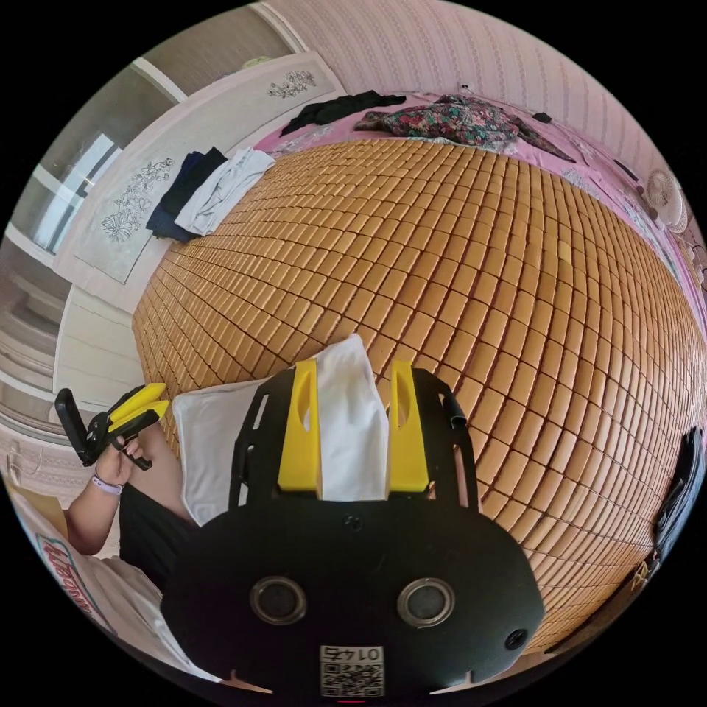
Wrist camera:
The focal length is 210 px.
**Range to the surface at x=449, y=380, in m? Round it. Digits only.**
0.17

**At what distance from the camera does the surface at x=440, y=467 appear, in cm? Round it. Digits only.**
6

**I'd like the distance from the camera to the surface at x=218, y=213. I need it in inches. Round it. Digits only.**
16

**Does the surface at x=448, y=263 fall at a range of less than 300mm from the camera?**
Yes

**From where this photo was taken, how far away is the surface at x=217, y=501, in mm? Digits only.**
205

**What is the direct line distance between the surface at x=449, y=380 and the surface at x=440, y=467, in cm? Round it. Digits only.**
13

